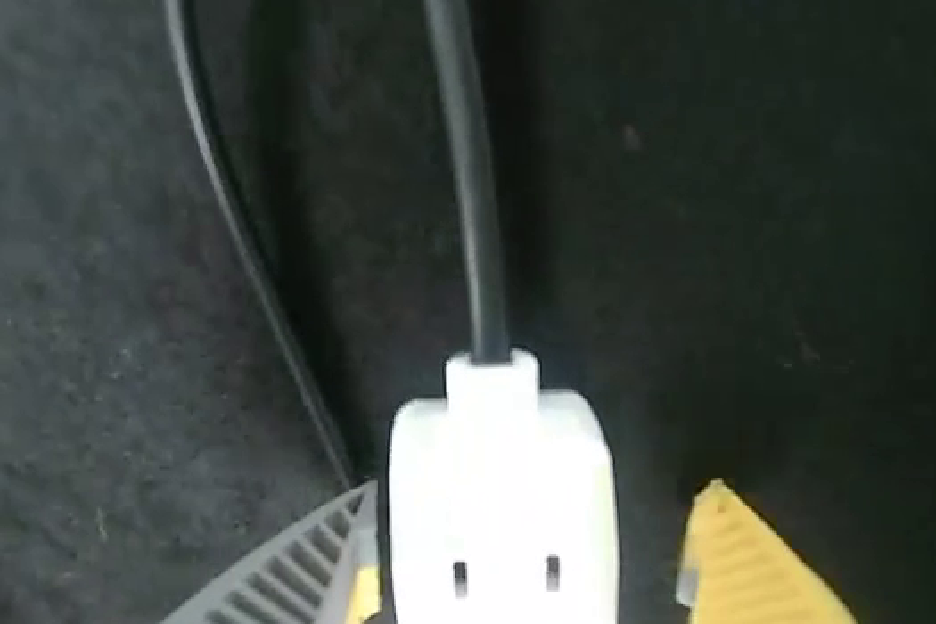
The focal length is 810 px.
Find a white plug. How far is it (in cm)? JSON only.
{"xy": [503, 491], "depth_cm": 10.1}
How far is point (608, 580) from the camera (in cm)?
10.4
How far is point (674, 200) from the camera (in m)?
0.107
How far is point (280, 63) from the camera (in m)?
0.101
